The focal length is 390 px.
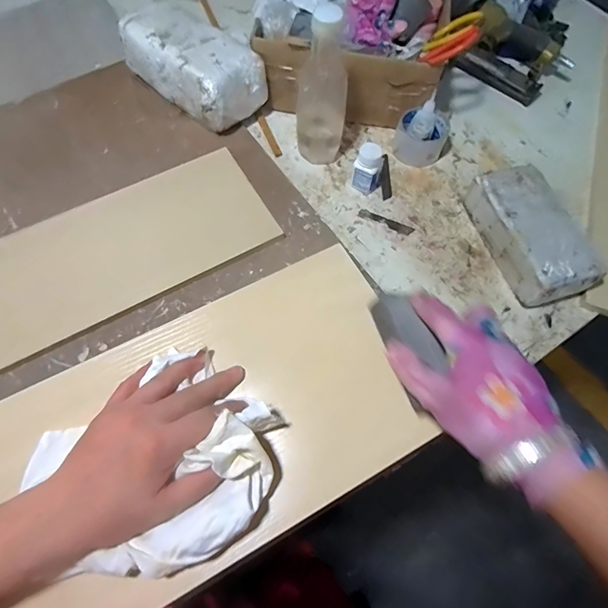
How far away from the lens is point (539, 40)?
0.76 meters

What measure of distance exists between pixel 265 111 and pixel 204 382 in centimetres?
58.7

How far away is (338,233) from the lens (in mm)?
626

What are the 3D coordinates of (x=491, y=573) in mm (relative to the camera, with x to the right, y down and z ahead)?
(501, 718, 1042)

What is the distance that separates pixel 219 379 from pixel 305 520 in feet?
0.41

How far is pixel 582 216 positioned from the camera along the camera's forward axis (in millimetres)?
644

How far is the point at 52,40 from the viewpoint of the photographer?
823 millimetres

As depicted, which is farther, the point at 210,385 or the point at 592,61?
the point at 592,61

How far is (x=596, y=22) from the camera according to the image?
883mm

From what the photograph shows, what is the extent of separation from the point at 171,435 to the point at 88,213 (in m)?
0.50

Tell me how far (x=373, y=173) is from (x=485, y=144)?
25.3 cm

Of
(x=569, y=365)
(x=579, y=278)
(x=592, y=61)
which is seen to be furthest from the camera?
(x=569, y=365)

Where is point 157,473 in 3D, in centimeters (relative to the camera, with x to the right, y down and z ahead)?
(-9.7, 11.2, 26.0)

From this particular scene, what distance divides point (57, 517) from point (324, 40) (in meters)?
0.58

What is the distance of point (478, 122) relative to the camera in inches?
29.45

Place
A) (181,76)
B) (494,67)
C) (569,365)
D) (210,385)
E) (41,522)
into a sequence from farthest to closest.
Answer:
(569,365) > (494,67) > (181,76) > (210,385) > (41,522)

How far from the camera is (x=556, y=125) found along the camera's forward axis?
744 millimetres

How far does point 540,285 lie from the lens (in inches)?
20.52

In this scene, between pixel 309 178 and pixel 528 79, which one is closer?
pixel 309 178

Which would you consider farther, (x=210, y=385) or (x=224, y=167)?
(x=224, y=167)

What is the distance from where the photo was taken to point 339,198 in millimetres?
658

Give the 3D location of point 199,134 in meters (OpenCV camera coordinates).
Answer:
(-0.184, -0.299, 0.692)

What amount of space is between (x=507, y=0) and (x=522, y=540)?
1277 mm
